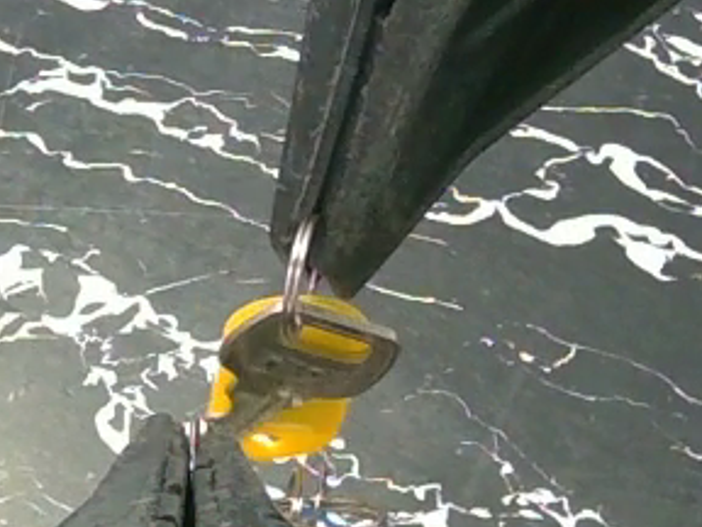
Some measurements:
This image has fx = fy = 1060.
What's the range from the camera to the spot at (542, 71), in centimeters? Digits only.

15.4

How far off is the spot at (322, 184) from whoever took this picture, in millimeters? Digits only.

143

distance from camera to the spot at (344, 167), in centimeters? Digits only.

14.0

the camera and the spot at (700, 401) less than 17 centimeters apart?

No

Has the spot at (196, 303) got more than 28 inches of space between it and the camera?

No

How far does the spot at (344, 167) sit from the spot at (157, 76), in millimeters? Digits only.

310

